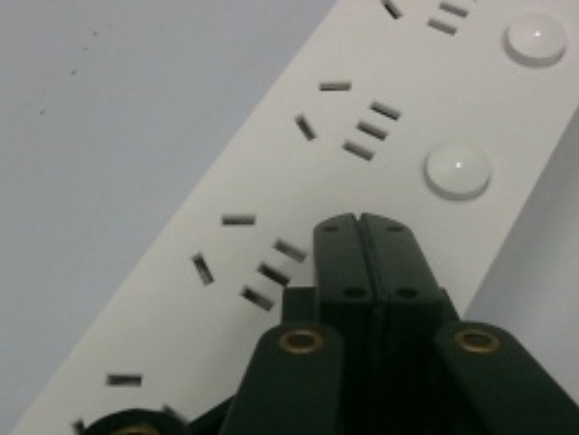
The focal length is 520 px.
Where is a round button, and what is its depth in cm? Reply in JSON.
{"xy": [537, 34], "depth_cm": 12.6}
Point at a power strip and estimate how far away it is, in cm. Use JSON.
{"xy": [405, 125], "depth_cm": 12.3}
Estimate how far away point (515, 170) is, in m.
0.117
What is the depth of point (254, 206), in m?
0.119
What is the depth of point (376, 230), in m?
0.098
